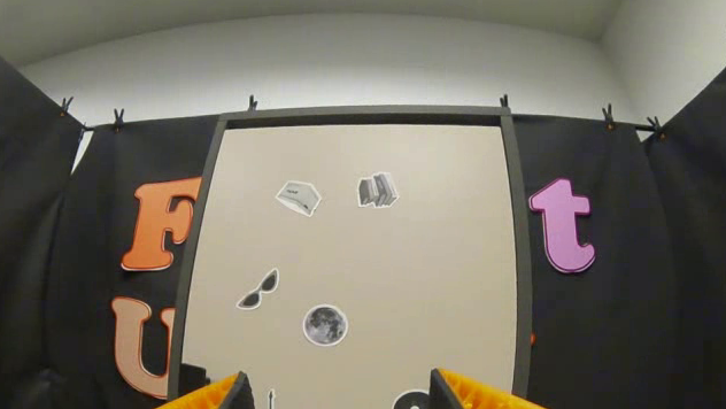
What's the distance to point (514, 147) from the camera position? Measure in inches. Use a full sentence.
The depth of point (514, 147) is 17.0 in.
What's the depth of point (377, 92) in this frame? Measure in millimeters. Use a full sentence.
In camera coordinates, point (377, 92) has a depth of 1720 mm.
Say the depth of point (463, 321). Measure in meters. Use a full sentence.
Point (463, 321) sits 0.353 m from the camera.
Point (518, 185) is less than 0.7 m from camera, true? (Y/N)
Y
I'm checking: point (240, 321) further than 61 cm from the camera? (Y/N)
N
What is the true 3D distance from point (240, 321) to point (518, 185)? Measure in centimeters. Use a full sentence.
The real-world distance between point (240, 321) and point (518, 185) is approximately 36.5 cm.
